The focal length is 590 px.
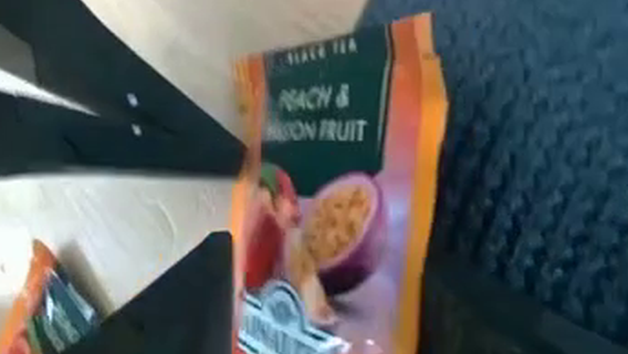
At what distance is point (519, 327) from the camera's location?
0.229ft

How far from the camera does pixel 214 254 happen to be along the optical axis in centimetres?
8.9

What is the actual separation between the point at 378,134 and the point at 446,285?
0.094 feet

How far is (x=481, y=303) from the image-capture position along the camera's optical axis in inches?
2.98

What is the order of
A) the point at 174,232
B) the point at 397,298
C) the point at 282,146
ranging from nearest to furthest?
the point at 397,298 → the point at 282,146 → the point at 174,232

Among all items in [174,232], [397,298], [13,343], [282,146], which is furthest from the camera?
[13,343]

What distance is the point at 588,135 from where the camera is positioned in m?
0.10

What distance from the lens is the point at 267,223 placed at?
0.12 meters

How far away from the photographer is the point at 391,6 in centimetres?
11.9

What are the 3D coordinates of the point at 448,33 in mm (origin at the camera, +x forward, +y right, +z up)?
(112, 25, 27)

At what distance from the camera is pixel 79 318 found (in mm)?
169

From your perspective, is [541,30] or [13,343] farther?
[13,343]

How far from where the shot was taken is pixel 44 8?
0.354 feet

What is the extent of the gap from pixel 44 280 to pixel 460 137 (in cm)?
13.8

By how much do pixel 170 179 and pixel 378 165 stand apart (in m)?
0.07

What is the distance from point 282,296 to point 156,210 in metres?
0.06

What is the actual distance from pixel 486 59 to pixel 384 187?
32mm

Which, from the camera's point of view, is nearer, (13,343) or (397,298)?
(397,298)

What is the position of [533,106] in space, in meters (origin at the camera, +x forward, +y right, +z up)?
(0.104, 0.037, 0.012)

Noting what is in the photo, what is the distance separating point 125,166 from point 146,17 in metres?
0.06

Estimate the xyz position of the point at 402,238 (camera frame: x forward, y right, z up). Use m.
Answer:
(0.094, 0.014, -0.009)

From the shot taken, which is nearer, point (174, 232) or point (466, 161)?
point (466, 161)

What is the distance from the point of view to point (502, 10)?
10.8 centimetres
